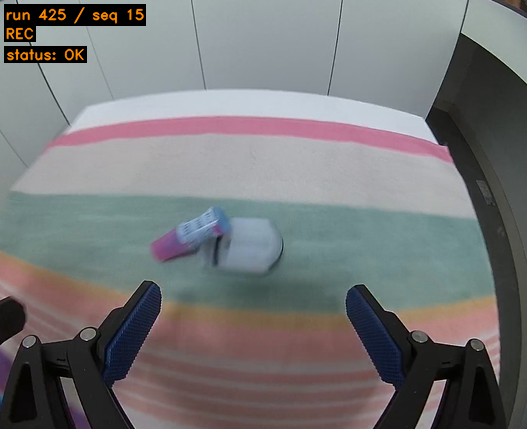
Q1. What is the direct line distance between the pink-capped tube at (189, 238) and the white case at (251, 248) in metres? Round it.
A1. 0.04

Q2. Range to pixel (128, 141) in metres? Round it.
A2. 0.22

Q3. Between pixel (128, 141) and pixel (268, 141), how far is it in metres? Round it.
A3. 0.16

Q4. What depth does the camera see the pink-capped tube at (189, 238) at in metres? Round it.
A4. 0.14

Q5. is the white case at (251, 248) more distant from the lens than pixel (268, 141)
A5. no

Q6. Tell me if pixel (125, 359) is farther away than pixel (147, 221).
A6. no

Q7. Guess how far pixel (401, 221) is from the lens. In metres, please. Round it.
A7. 0.17

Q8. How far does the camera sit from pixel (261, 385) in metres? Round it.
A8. 0.11

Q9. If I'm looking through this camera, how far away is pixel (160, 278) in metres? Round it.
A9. 0.15

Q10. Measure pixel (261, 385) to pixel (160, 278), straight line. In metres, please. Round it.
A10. 0.10

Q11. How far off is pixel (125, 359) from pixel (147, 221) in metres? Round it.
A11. 0.12

